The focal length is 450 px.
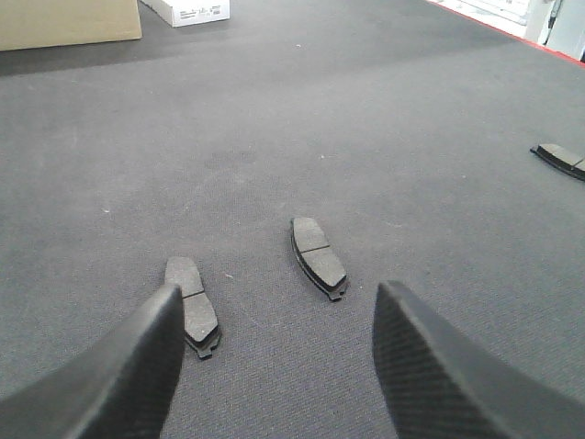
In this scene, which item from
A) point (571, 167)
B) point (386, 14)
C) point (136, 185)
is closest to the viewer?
point (136, 185)

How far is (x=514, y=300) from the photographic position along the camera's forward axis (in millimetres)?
432

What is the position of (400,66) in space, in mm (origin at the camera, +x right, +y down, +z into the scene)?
(203, -288, 851)

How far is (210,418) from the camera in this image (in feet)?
1.107

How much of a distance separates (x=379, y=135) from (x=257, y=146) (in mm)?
178

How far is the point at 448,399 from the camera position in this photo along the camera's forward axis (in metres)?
0.081

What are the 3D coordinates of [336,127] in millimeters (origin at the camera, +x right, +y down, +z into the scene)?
(65, -136, 668)

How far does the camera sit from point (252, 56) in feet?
2.854

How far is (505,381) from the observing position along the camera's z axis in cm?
8.2

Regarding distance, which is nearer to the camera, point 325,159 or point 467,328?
point 467,328

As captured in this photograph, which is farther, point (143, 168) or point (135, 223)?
point (143, 168)

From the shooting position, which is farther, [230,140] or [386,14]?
[386,14]

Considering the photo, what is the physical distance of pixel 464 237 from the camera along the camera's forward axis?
494 millimetres

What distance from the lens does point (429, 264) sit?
0.461m

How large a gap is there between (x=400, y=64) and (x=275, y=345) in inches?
25.88

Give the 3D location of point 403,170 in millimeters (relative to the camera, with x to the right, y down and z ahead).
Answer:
(143, -63, 587)

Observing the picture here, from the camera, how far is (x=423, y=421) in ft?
0.301

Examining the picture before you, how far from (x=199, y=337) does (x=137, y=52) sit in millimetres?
686

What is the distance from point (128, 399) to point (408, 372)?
0.057 metres

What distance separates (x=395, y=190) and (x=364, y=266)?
138 millimetres

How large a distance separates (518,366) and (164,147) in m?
0.476

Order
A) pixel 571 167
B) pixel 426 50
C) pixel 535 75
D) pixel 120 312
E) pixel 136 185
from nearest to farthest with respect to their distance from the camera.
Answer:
pixel 120 312 < pixel 136 185 < pixel 571 167 < pixel 535 75 < pixel 426 50

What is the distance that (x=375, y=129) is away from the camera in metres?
0.666
